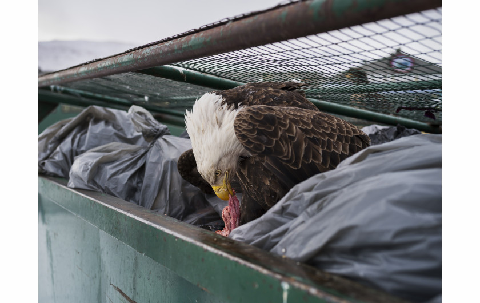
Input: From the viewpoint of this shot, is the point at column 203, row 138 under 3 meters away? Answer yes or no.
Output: yes
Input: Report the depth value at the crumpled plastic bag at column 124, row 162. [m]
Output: Estimated at 1.664 meters.
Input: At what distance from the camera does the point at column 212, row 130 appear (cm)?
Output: I'd say 120.3 centimeters.
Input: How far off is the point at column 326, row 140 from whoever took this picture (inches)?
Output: I'd estimate 43.3 inches.
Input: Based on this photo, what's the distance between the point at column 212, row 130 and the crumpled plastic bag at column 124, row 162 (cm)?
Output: It's about 57.9 centimeters.
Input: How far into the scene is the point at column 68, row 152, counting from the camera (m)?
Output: Estimated at 1.819 meters.
